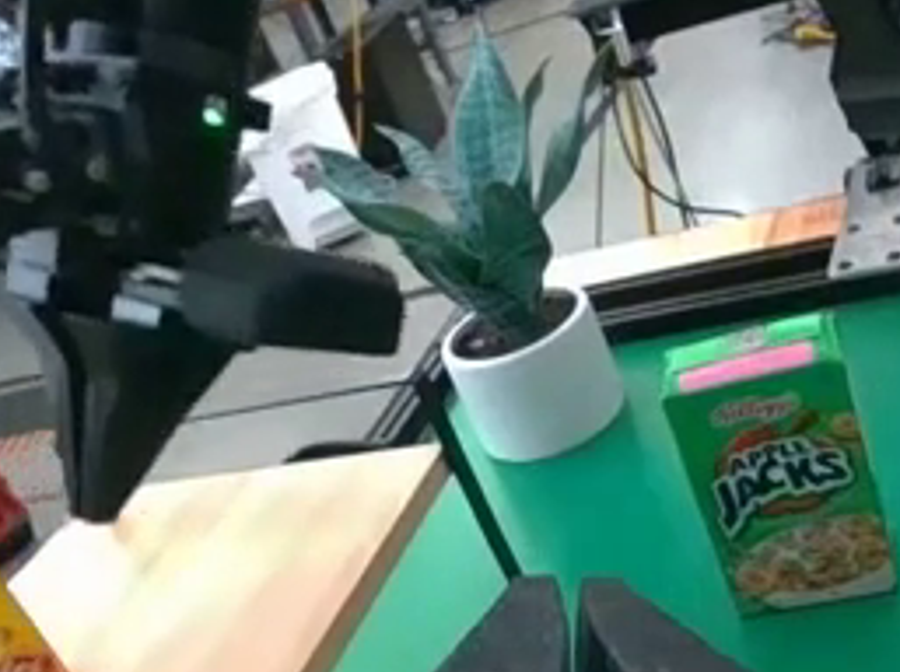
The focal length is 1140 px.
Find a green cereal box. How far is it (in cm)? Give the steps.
Position in the image: (761, 414)
Endpoints: (696, 491), (862, 449)
Apparent size = sqrt((862 - 696)^2 + (491 - 449)^2) = 171 px
Physical size ≈ 6.9 cm
Depth = focal length * physical size / apparent size = 1140 * 6.9 / 171 = 46.0 cm
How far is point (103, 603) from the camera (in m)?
0.442
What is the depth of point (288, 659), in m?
0.364
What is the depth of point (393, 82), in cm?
503.4
